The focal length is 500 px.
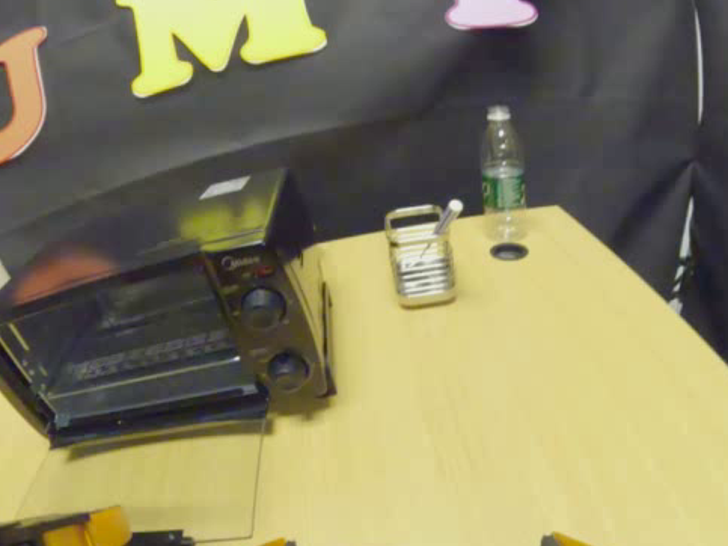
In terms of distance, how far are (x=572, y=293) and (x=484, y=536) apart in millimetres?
352

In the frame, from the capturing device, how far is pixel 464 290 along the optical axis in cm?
58.5

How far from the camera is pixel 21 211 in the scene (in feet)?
2.77

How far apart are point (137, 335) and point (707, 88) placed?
1157mm

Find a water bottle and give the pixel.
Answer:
(504,166)

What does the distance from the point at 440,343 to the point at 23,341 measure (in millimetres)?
464

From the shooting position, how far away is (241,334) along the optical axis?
414 millimetres

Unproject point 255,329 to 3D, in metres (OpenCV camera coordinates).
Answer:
(-0.094, 0.053, 0.408)

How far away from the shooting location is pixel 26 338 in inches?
17.31

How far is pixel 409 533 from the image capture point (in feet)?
0.98

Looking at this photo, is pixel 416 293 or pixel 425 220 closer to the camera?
pixel 416 293

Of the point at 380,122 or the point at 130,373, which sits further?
the point at 380,122

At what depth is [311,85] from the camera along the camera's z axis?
2.681 ft

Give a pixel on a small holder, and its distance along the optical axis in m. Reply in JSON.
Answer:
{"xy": [421, 254], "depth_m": 0.594}

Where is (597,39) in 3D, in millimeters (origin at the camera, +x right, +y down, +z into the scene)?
(436, -559, 784)

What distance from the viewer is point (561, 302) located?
52.0cm

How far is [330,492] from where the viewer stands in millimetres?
350

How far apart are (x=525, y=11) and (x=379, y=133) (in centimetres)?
39.9
